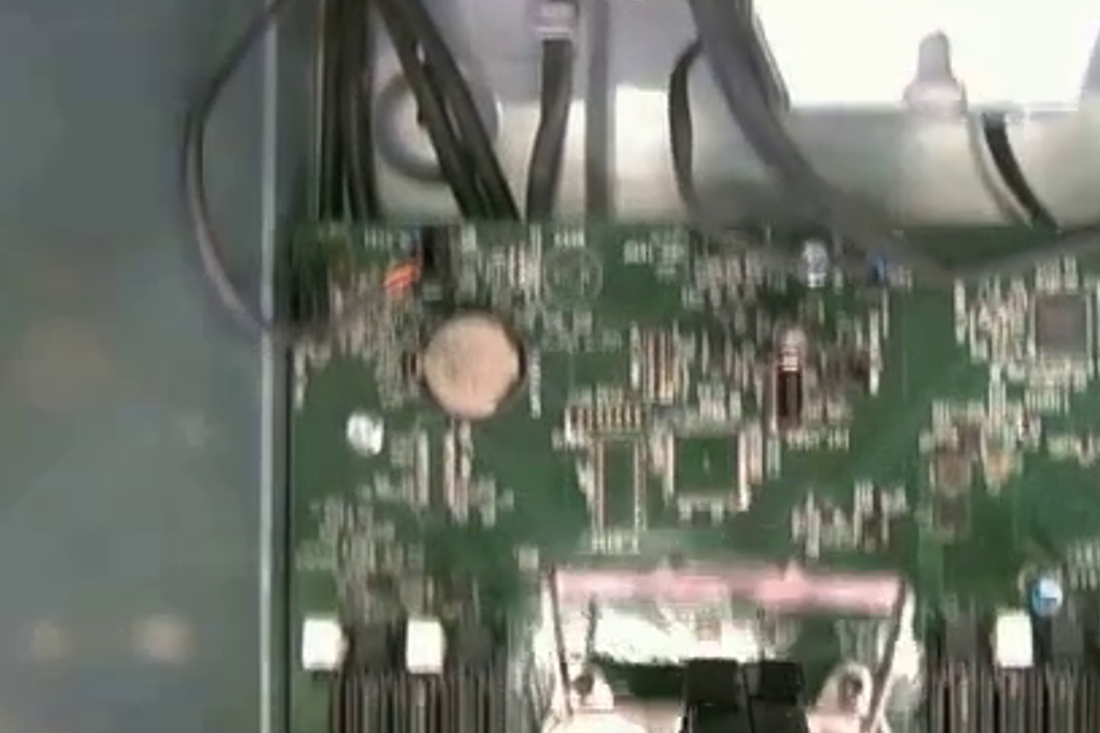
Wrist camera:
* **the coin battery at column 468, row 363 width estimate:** 2 cm
